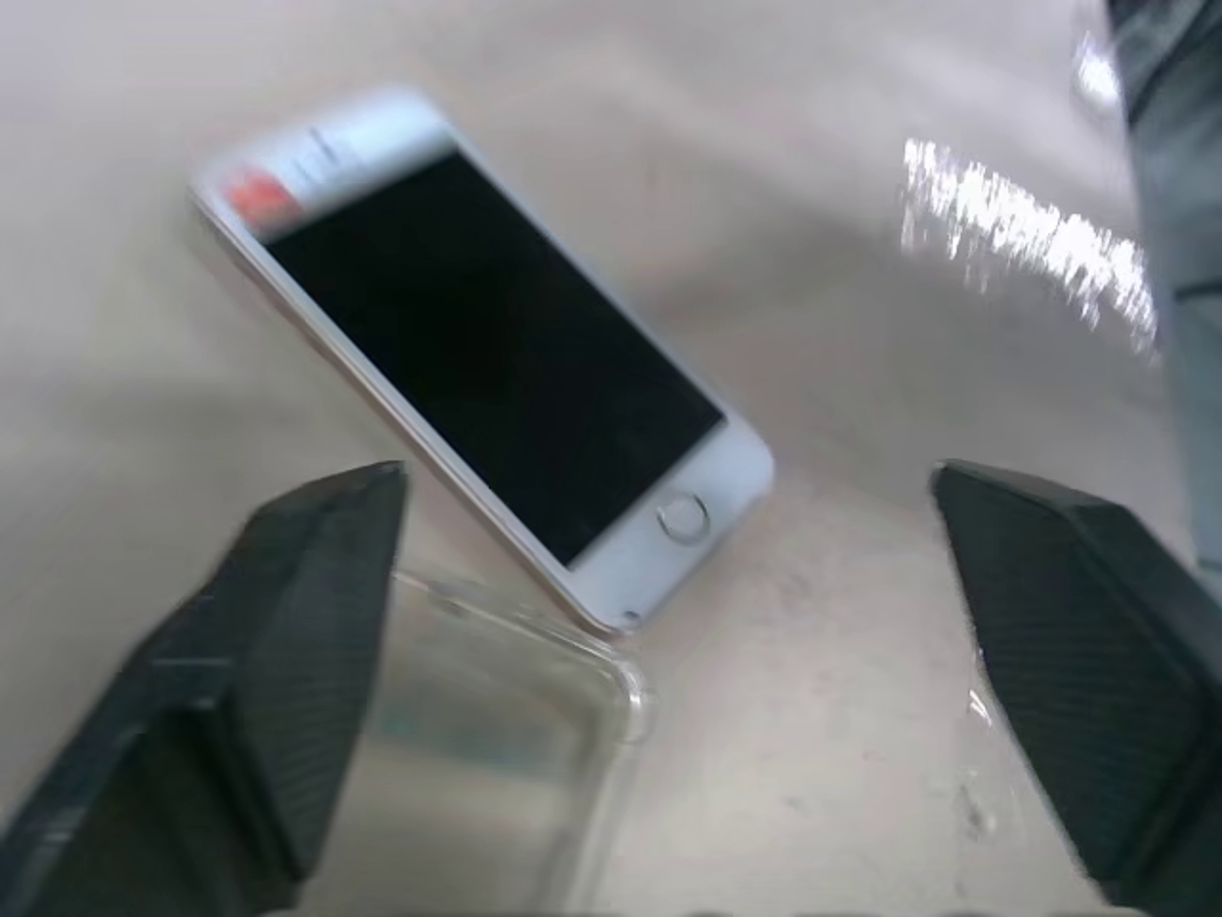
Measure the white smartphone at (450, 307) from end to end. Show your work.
Physical span ≈ 12.1 cm
Edges: (278, 133), (700, 559)
Span in pixels = sqrt((700 - 278)^2 + (559 - 133)^2) = 600 px
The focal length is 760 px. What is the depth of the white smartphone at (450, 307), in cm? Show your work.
Distance = focal length * physical span / span in pixels = 760 * 12.1 / 600 = 15.3 cm
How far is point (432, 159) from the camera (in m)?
0.161
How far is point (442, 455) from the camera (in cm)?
13.5
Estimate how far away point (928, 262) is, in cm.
20.2
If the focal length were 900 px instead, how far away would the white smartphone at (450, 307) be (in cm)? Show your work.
Distance = focal length * physical span / span in pixels = 900 * 12.1 / 600 = 18.1 cm
